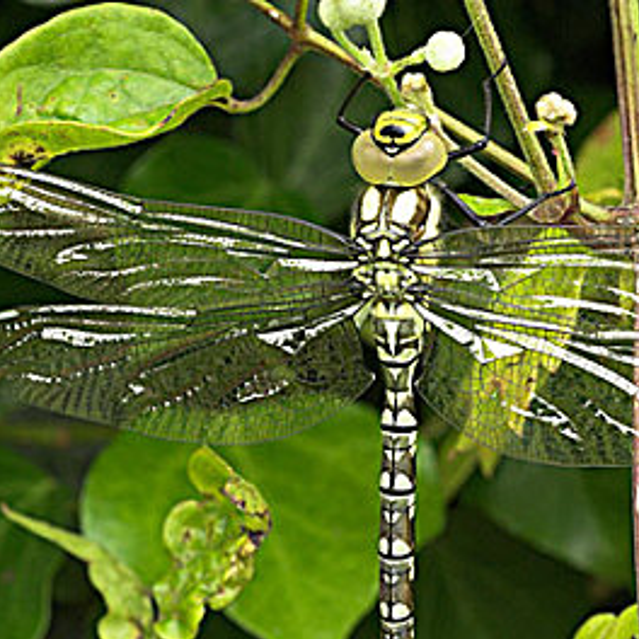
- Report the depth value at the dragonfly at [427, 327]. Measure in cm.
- It's 21.8 centimeters away.
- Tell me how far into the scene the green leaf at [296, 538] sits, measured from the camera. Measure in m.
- About 0.235 meters from the camera.
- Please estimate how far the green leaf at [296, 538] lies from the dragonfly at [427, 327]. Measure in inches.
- About 1.2 inches, straight-line.
